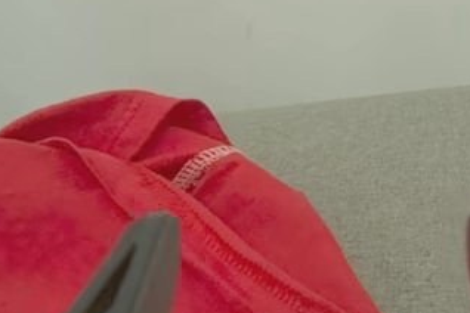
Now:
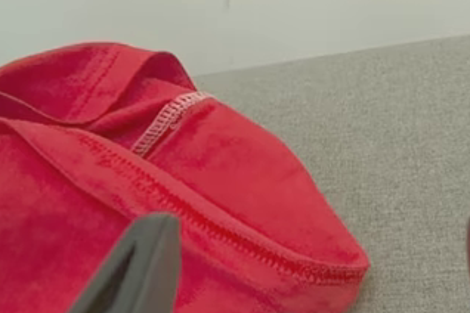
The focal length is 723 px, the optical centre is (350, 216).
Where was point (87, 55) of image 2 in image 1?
[112, 103]
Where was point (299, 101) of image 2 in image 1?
[324, 150]
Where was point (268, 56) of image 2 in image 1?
[289, 92]
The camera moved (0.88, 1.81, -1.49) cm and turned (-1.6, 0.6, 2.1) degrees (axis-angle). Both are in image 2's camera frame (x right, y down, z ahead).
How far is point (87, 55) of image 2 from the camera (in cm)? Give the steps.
Match in image 1: (112, 103)
Lens distortion: small
Corrected for the turn = (112, 103) rotated by (1.6, -0.6, -2.1) degrees = (98, 91)
Parallax in y = 91 - 55 = 36 px
Pixels from centre = 91 - 216 = -125 px
Depth = (focal length * move down - pixels from centre * move ahead) / parallax = (723 * 1.81 - (-125) * (-1.49)) / 36 = (1308.63 - 186.25) / 36 = 1122.38 / 36 = 31.2 cm
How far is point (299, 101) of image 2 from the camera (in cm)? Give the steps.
Match in image 1: (324, 150)
Lens distortion: small
Corrected for the turn = (324, 150) rotated by (1.6, -0.6, -2.1) degrees = (314, 131)
Parallax in y = 131 - 101 = 30 px
Pixels from centre = 131 - 216 = -85 px
Depth = (focal length * move down - pixels from centre * move ahead) / parallax = (723 * 1.81 - (-85) * (-1.49)) / 30 = (1308.63 - 126.65) / 30 = 1181.98 / 30 = 39.4 cm
